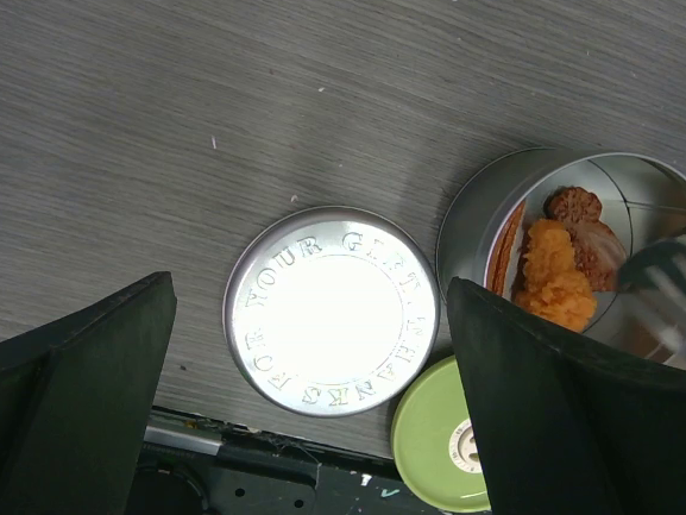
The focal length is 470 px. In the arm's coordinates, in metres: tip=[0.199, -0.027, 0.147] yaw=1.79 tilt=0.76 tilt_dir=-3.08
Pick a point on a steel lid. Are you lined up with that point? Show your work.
Steel lid: at (332, 311)
Spot straight below the gripper: (282, 234)
Gap right in the picture ≈ 0.030 m
Gap up in the picture ≈ -0.046 m
Picture right, in the arm's axes = (cos(yaw), sin(yaw)) = (cos(1.79), sin(1.79)) = (-0.217, 0.976)
Picture up, in the arm's axes = (-sin(yaw), cos(yaw)) = (-0.976, -0.217)
Move = gap right × picture right + gap up × picture up = 0.030 × (-0.217, 0.976) + (-0.046) × (-0.976, -0.217) = (0.038, 0.039) m
Target = tip + move = (0.199, -0.027) + (0.038, 0.039) = (0.237, 0.012) m
Length of the move = √(0.038² + 0.039²) = 0.054 m
Lined up (within 0.02 m)? 0.054 ≥ 0.02, so no
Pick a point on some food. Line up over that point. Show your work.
Food: at (554, 277)
Spot straight below the gripper: (282, 234)
Gap right in the picture ≈ 0.159 m
Gap up in the picture ≈ -0.025 m
Picture right, in the arm's axes = (cos(yaw), sin(yaw)) = (cos(1.79), sin(1.79)) = (-0.217, 0.976)
Picture up, in the arm's axes = (-sin(yaw), cos(yaw)) = (-0.976, -0.217)
Move = gap right × picture right + gap up × picture up = 0.159 × (-0.217, 0.976) + (-0.025) × (-0.976, -0.217) = (-0.010, 0.161) m
Target = tip + move = (0.199, -0.027) + (-0.010, 0.161) = (0.189, 0.134) m
Length of the move = √((-0.010)² + 0.161²) = 0.161 m
Lined up already (within 0.02 m)? 0.161 ≥ 0.02, so no
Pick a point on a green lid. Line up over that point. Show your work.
Green lid: at (447, 450)
Spot straight below the gripper: (282, 234)
Gap right in the picture ≈ 0.111 m
Gap up in the picture ≈ -0.148 m
Picture right, in the arm's axes = (cos(yaw), sin(yaw)) = (cos(1.79), sin(1.79)) = (-0.217, 0.976)
Picture up, in the arm's axes = (-sin(yaw), cos(yaw)) = (-0.976, -0.217)
Move = gap right × picture right + gap up × picture up = 0.111 × (-0.217, 0.976) + (-0.148) × (-0.976, -0.217) = (0.120, 0.140) m
Target = tip + move = (0.199, -0.027) + (0.120, 0.140) = (0.319, 0.113) m
Length of the move = √(0.120² + 0.140²) = 0.184 m
Lined up already (within 0.02 m)? 0.184 ≥ 0.02, so no
